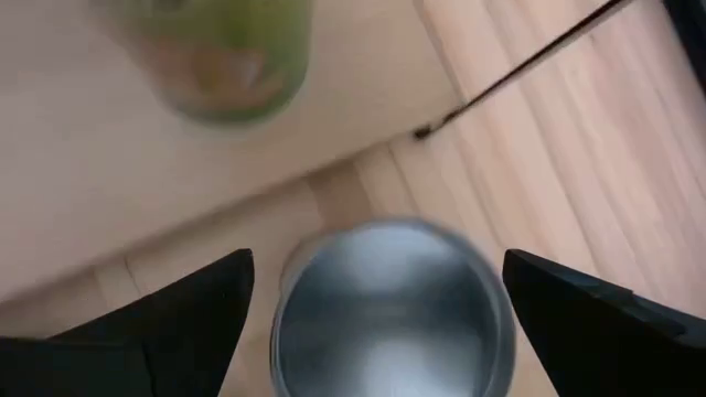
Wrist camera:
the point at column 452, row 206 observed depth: 20.9 centimeters
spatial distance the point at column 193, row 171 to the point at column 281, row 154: 3.5 centimeters
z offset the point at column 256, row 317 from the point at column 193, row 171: 3.9 centimeters
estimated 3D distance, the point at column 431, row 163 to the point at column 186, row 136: 13.2 centimeters
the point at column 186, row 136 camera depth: 14.3 centimeters
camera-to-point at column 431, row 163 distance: 21.0 centimeters
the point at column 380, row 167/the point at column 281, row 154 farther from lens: the point at column 380, row 167
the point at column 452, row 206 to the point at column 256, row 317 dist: 12.4 centimeters
